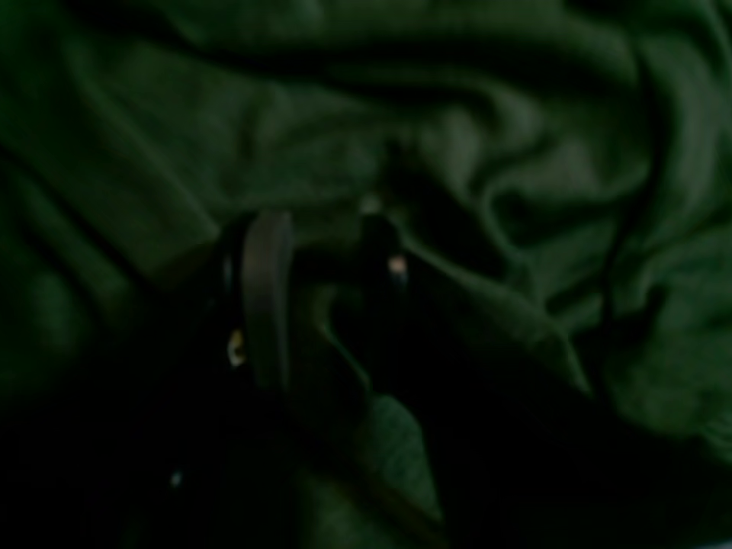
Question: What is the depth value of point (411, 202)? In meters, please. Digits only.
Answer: 0.123

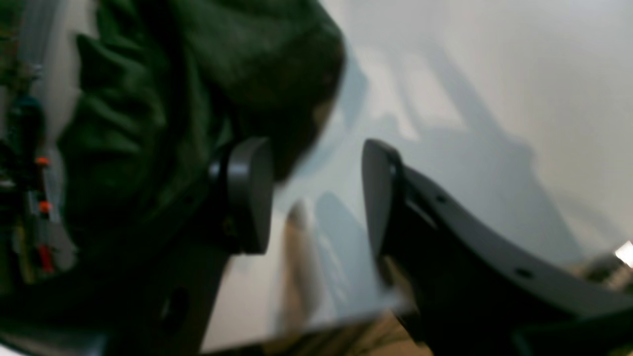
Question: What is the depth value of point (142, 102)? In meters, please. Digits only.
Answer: 0.237

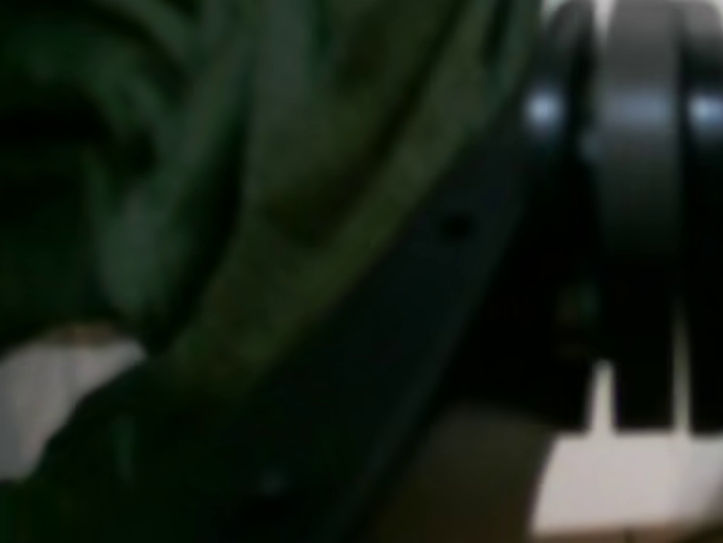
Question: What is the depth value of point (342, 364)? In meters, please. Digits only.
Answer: 0.073

